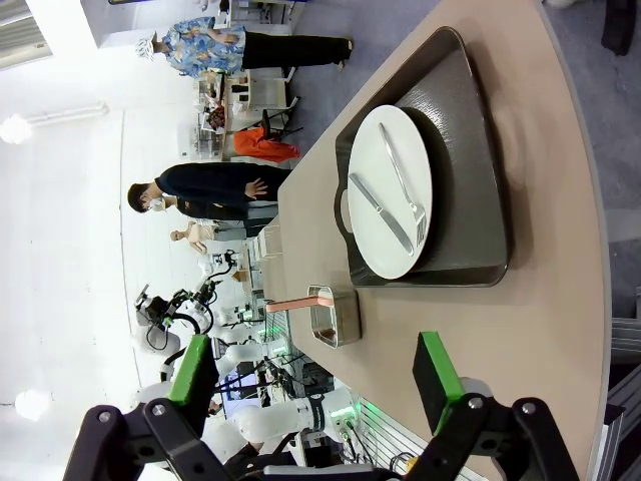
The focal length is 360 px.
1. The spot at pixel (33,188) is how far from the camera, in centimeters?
Its depth is about 349.7 cm.
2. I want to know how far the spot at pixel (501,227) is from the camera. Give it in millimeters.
Approximately 316 mm.
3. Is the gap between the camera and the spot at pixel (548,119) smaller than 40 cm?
yes
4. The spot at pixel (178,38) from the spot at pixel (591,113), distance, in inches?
Roughly 96.8 in.
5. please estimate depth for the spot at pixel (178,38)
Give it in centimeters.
210.3 cm, roughly.
